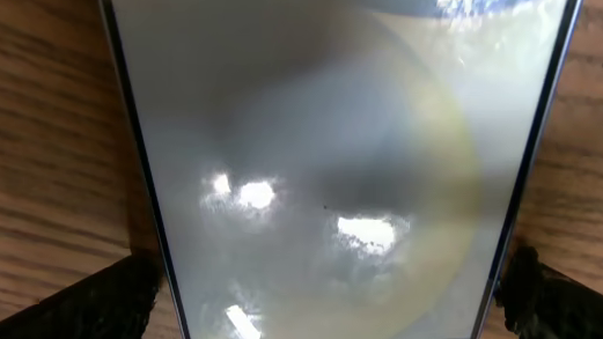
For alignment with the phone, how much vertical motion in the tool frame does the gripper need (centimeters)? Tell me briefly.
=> 5.7 cm up in the tool frame.
